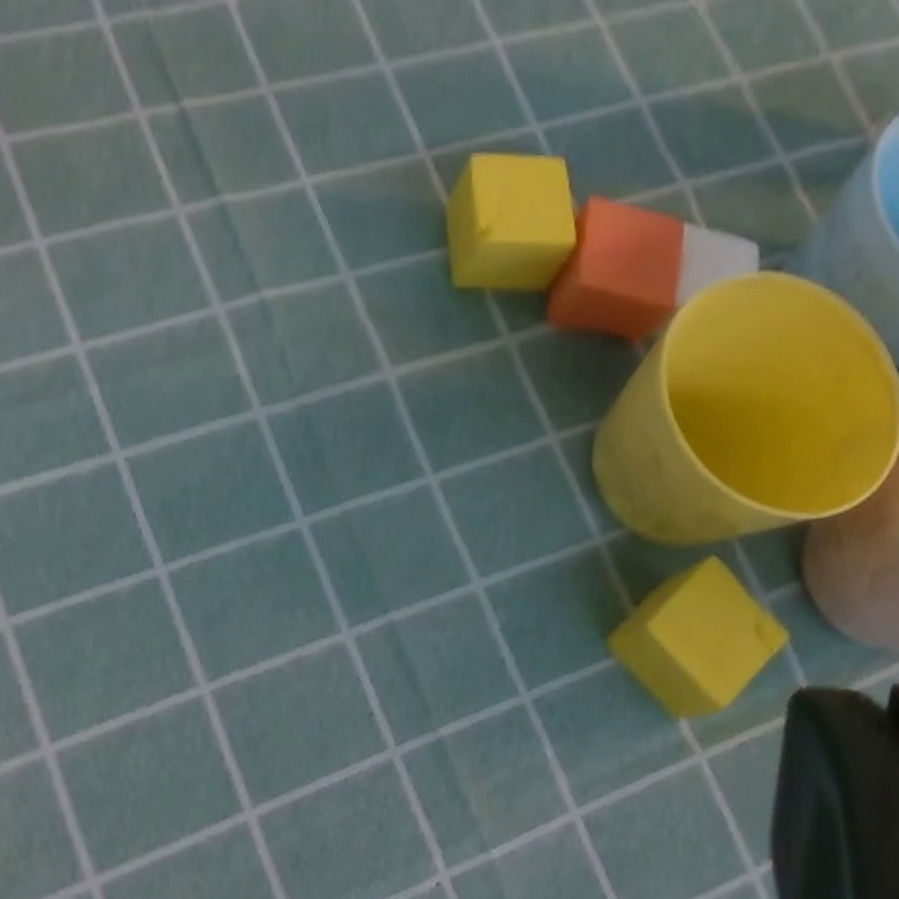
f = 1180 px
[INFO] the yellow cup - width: 9.8 centimeters
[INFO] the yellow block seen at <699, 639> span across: 4.6 centimeters
